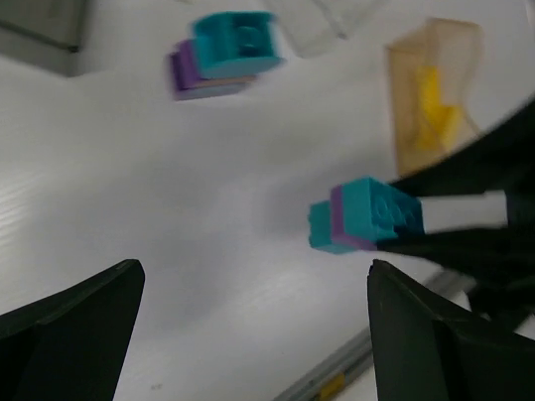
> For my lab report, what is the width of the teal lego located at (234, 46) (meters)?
0.053m
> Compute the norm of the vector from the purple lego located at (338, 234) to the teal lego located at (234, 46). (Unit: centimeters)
13.9cm
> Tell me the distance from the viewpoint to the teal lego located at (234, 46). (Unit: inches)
10.0in
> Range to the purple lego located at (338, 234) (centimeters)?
23.7cm
